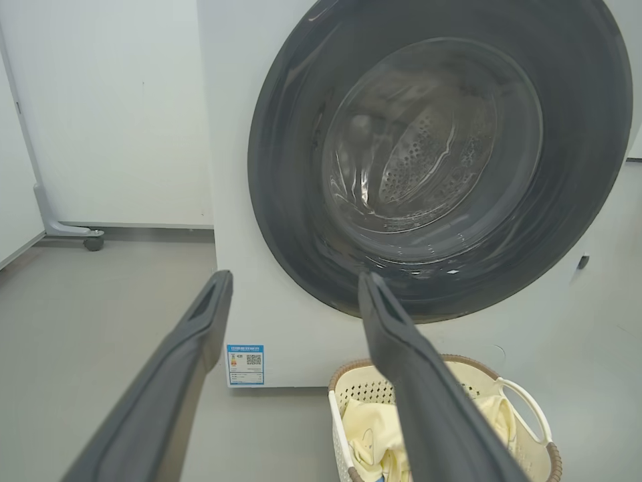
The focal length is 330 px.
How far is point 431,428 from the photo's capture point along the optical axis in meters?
0.065

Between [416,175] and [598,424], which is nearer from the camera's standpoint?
[416,175]

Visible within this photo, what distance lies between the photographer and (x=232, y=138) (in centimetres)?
39.0

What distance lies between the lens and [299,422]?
23.33 inches

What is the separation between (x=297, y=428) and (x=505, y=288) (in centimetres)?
41.2

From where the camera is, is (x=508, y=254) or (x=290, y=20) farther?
(x=508, y=254)

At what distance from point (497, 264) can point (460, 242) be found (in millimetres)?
59

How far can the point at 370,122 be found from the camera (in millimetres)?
448

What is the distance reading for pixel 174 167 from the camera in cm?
93.0

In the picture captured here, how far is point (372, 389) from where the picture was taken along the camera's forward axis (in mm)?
576

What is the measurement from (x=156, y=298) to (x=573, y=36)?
3.065 feet

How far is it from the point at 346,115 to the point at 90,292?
83.1 centimetres

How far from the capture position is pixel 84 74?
2.567ft

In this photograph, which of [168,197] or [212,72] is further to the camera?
[168,197]

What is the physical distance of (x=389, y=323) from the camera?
0.284 ft

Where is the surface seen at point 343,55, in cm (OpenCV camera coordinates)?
(2.4, -20.2, 35.7)

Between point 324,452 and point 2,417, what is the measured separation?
574mm

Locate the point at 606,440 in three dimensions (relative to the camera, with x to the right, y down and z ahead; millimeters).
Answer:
(520, 363, 624)

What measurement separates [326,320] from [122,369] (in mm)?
445

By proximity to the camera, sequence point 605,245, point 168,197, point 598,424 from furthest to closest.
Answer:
point 605,245
point 168,197
point 598,424

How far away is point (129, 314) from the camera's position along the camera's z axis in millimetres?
784

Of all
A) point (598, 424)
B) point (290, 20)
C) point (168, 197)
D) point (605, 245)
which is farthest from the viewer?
point (605, 245)

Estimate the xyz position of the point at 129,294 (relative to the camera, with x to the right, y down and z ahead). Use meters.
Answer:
(-0.516, 0.145, 0.852)
